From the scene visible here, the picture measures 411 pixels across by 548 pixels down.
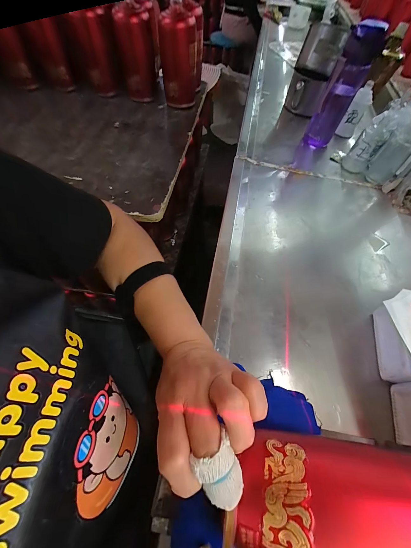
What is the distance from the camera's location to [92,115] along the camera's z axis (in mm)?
550

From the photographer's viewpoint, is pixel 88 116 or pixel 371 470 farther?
pixel 88 116

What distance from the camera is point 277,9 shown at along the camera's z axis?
104.2 cm

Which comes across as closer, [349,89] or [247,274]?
[247,274]

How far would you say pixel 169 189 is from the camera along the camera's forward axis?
43.1 centimetres

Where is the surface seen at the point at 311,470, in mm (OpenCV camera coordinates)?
(81, 150, 174)

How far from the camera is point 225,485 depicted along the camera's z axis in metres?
0.141

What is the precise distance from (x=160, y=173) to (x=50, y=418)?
16.16 inches

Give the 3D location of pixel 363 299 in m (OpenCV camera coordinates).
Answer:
(0.256, 0.041, 0.370)

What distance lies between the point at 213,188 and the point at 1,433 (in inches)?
53.00

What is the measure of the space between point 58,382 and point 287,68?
1.636 m

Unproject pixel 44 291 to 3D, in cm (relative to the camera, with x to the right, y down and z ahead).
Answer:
(-14.0, 1.5, 20.0)

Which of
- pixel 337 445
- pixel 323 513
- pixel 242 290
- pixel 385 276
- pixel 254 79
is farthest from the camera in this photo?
pixel 254 79

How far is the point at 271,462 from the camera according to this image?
169 mm

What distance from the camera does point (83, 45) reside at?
1.846 feet

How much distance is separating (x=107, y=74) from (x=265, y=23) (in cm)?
83.2

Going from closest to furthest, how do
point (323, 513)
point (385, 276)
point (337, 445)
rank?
1. point (323, 513)
2. point (337, 445)
3. point (385, 276)

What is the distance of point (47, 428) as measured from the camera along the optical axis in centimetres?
17.4

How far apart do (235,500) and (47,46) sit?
0.895 m

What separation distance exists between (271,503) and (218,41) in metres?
2.026

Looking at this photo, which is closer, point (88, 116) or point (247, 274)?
point (247, 274)

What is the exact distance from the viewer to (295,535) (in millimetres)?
144

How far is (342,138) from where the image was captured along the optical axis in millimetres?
645
